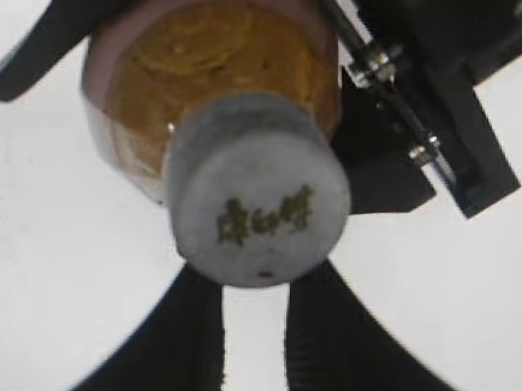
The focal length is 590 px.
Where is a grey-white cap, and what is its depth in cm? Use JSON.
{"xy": [256, 205], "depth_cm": 8.9}
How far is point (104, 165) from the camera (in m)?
0.319
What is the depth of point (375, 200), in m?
0.165
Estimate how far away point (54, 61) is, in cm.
14.8
